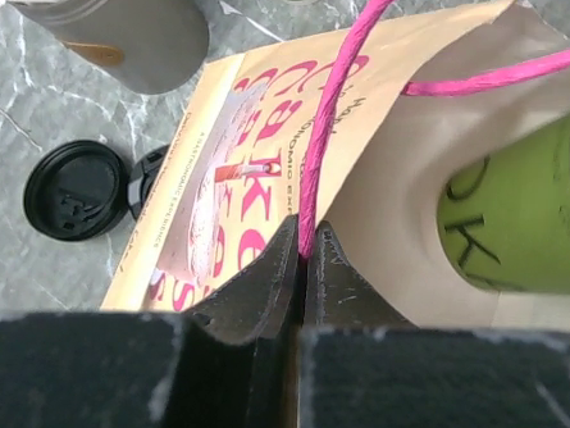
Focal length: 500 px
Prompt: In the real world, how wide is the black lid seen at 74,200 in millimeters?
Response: 93

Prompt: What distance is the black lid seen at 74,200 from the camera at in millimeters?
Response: 450

